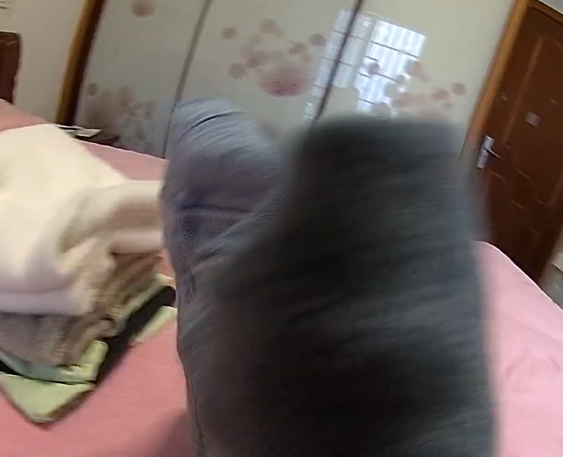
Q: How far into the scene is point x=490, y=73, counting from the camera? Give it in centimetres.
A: 183.2
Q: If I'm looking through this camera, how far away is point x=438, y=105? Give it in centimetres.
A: 191.6
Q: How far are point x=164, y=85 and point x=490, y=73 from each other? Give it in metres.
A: 1.583
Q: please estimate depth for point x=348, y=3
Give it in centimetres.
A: 183.3
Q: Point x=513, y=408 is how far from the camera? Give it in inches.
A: 17.6
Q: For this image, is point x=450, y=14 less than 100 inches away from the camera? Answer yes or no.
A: yes
